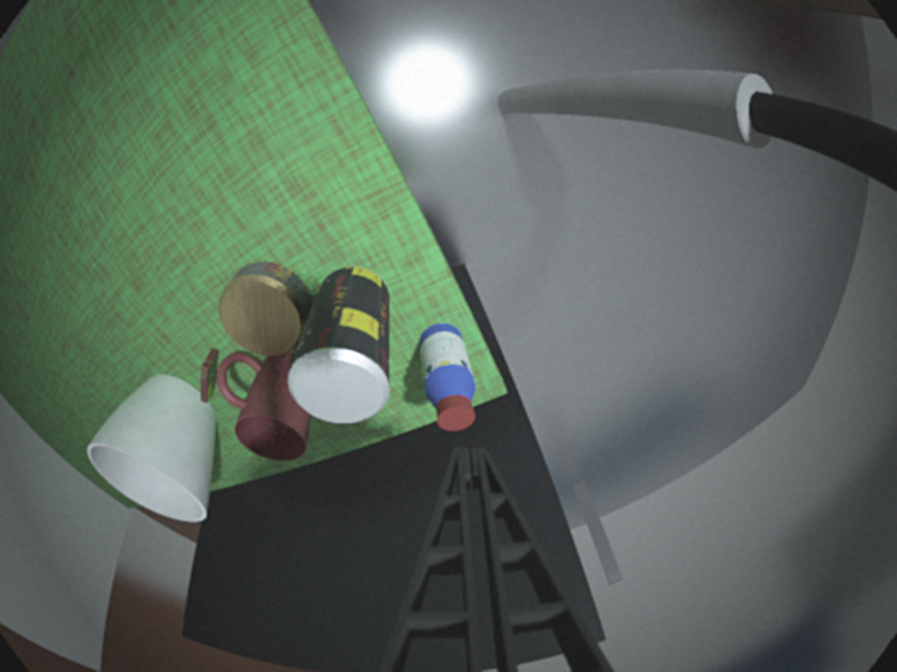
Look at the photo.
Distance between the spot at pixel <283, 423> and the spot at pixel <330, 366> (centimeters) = 19.2 centimeters
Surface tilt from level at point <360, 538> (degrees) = 90 degrees
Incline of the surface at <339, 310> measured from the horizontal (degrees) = 90 degrees
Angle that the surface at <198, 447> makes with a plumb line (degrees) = 11 degrees
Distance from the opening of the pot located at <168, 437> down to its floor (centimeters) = 12.7 centimeters
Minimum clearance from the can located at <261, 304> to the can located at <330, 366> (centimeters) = 0.7 centimeters
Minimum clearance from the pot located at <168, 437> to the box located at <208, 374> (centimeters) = 2.3 centimeters
